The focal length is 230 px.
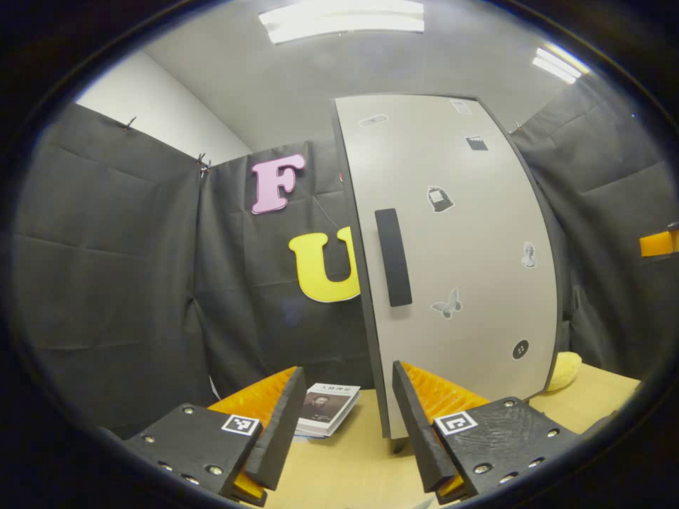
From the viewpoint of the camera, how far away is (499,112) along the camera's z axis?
150.9 centimetres

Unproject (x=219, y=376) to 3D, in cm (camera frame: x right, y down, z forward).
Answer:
(-59.3, 67.3, 83.7)

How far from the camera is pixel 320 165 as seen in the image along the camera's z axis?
1.077m

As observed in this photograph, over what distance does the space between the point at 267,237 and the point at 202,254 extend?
354mm

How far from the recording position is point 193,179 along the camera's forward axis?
103.9 cm

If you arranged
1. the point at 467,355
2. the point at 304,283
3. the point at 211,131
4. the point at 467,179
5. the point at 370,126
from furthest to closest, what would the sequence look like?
the point at 211,131, the point at 304,283, the point at 370,126, the point at 467,179, the point at 467,355

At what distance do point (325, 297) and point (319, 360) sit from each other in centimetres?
31.4

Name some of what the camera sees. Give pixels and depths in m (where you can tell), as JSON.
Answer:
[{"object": "dark vertical handle", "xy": [393, 257], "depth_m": 0.346}, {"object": "worktop", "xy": [348, 459]}]

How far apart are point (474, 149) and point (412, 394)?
0.489 m

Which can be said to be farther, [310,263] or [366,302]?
[310,263]

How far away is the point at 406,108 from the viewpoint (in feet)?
1.311

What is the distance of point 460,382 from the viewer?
11.93 inches

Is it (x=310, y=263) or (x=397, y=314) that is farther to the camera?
(x=310, y=263)

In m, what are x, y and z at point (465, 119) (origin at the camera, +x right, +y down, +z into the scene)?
(0.287, -0.357, 0.373)

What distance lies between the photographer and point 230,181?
3.601 ft

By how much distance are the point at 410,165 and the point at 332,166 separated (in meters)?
0.774

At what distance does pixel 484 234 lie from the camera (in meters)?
0.337

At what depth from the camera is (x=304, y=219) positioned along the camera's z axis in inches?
39.69
